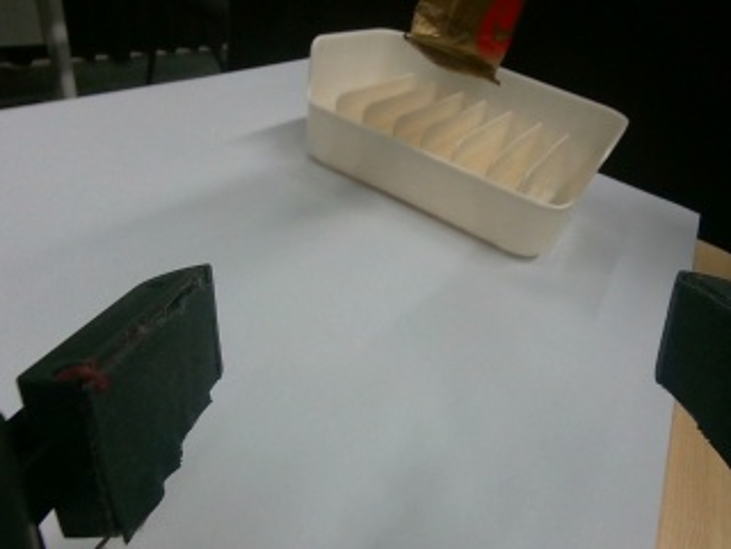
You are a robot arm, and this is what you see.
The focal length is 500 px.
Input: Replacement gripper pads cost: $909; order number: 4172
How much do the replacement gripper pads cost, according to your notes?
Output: The replacement gripper pads cost $909.
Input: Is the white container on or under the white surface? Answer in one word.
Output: On
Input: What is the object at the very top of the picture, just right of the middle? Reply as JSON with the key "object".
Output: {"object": "gold and red packet"}
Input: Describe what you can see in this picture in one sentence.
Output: A white container with a row of thin dividers sits on a white surface, with a shiny gold and red packet at its far edge and two dark gripper fingers in the foreground.
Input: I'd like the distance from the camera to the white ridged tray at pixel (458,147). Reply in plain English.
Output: In this image, the depth of the white ridged tray at pixel (458,147) is roughly 364 mm.
